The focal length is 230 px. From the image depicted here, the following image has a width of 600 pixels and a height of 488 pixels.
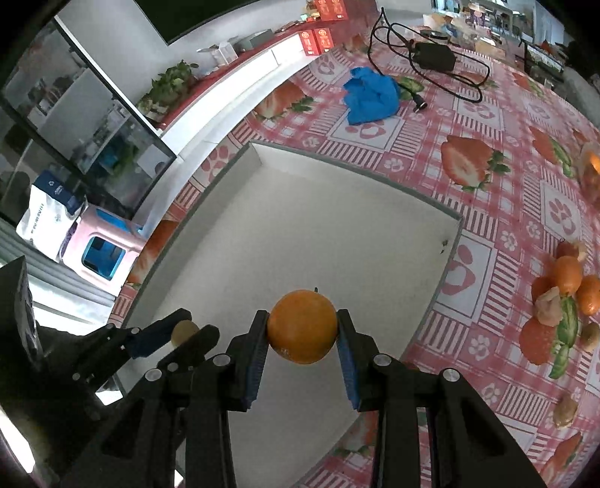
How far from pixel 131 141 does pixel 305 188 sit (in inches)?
55.43

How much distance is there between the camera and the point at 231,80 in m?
1.215

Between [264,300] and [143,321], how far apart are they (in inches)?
5.57

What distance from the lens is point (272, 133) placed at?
25.4cm

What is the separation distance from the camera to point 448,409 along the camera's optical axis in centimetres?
4.7

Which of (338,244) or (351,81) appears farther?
(351,81)

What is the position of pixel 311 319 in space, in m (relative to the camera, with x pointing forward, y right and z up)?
(0.099, 0.004, -0.028)

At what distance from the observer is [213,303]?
0.189 meters

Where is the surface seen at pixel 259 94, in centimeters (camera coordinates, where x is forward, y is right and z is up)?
(134.7, -30.7, 115.8)

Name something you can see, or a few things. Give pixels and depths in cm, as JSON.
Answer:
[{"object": "orange", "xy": [302, 326], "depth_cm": 9.7}]

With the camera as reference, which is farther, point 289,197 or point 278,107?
point 278,107

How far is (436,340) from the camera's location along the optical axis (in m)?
0.134

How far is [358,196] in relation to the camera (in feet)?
0.611

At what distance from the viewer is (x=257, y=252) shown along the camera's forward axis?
196mm

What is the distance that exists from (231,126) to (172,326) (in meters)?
1.471

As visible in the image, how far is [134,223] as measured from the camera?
3.577ft

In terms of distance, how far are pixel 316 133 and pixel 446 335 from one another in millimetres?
240

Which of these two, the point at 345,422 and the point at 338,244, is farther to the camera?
the point at 338,244
